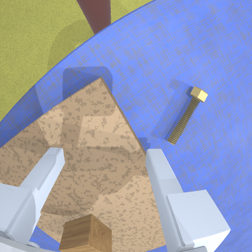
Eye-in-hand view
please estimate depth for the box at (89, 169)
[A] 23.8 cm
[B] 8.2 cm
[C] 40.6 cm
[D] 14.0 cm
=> [D]
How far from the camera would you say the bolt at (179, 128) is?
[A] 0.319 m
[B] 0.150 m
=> [B]
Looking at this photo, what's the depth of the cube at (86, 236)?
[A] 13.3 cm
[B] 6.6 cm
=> [A]
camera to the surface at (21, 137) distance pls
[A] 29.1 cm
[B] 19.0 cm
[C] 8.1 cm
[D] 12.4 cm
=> [D]
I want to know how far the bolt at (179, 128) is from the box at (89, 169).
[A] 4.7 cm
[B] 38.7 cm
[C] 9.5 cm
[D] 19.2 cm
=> [C]
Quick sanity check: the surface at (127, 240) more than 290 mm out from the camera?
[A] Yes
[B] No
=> [B]
